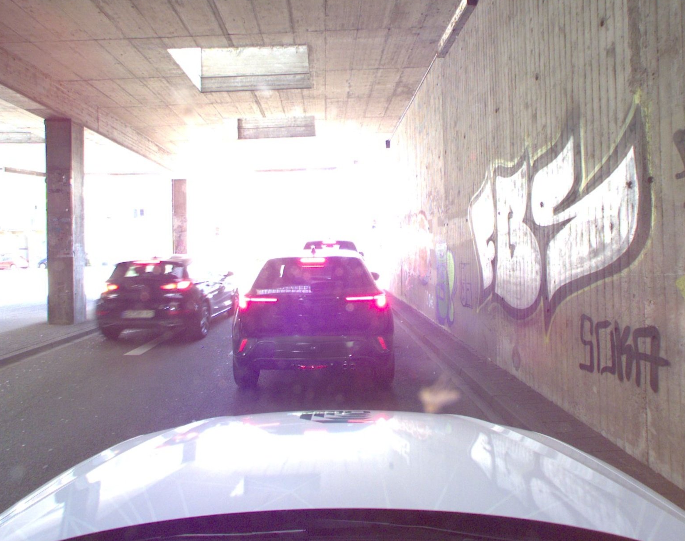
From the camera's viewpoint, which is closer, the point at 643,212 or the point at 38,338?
the point at 643,212

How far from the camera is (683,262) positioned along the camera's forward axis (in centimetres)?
254

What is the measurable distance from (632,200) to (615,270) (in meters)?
0.50

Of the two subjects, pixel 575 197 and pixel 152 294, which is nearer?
pixel 575 197

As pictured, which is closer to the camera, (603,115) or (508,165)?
(603,115)

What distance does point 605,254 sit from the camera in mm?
3234

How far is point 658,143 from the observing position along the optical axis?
105 inches

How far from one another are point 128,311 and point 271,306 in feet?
10.9

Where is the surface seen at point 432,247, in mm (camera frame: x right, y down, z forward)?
(1747, -467, 8459)

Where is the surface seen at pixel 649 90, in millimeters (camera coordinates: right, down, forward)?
(1929, -1125, 2711)

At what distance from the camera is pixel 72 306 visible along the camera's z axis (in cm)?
839

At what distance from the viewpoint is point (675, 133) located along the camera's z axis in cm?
251

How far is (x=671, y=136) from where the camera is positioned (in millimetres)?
2582

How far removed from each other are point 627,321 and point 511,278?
185cm

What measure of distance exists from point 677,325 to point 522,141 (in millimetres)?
2479

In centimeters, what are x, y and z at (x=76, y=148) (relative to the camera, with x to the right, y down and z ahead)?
(-539, -245, 842)

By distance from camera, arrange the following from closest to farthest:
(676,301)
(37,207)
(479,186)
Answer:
(676,301) < (479,186) < (37,207)

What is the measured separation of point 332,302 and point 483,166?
2806 millimetres

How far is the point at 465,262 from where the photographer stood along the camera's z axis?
6461 mm

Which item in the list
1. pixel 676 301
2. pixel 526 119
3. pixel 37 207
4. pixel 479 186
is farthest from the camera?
pixel 37 207

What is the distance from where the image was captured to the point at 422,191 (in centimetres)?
910

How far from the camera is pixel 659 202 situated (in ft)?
8.83

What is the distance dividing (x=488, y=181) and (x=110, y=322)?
19.2 feet
